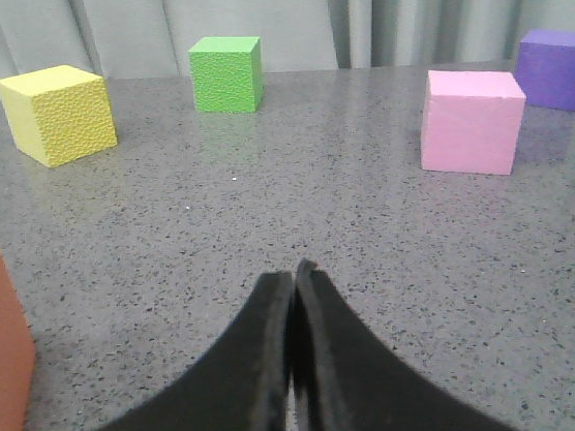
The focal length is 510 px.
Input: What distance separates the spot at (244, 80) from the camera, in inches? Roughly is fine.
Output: about 19 inches
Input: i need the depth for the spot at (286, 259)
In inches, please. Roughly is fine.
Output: about 11 inches
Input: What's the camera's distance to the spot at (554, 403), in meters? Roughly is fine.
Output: about 0.21 meters
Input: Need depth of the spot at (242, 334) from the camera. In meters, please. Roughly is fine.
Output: about 0.09 meters
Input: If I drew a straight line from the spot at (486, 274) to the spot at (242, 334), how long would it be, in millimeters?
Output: about 218 millimeters
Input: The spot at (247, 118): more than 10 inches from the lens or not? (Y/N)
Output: Y
